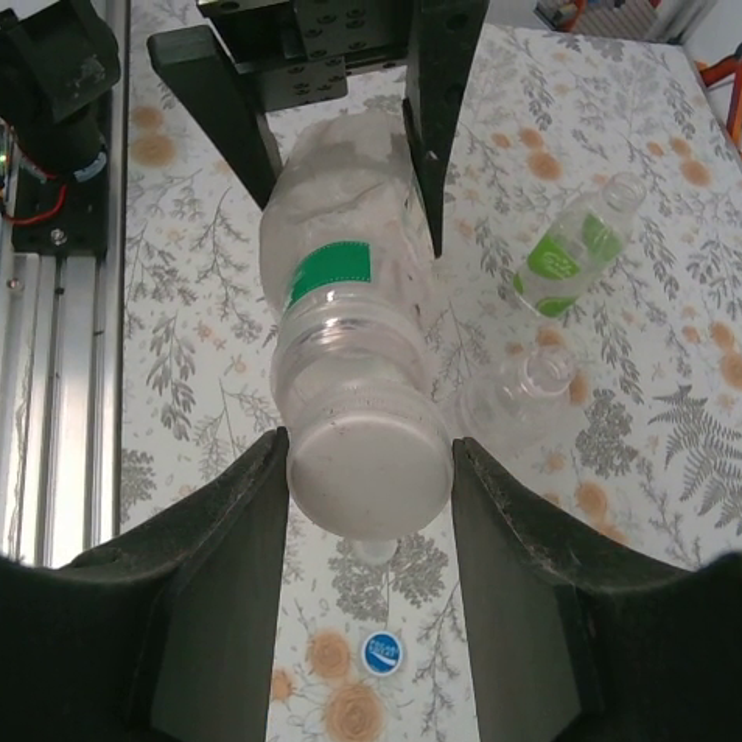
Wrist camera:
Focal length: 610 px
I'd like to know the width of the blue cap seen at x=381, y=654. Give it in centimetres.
roughly 2.8 cm
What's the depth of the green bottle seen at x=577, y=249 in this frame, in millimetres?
The green bottle seen at x=577, y=249 sits about 485 mm away.
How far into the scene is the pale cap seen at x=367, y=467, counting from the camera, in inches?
5.4 in from the camera.
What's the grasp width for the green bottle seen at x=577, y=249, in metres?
I'd say 0.059 m.
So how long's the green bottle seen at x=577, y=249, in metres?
0.141 m or so.
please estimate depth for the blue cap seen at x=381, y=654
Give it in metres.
Depth: 0.419 m.
